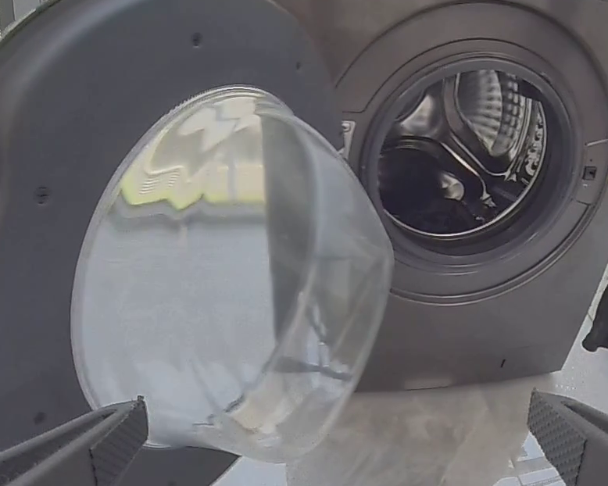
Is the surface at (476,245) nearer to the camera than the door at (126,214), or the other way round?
door at (126,214)
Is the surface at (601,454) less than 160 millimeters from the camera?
yes
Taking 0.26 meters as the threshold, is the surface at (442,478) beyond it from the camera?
yes
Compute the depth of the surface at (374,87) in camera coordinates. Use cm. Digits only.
47.6
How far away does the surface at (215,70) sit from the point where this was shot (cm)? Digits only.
24.8
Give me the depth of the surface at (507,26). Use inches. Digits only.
16.7
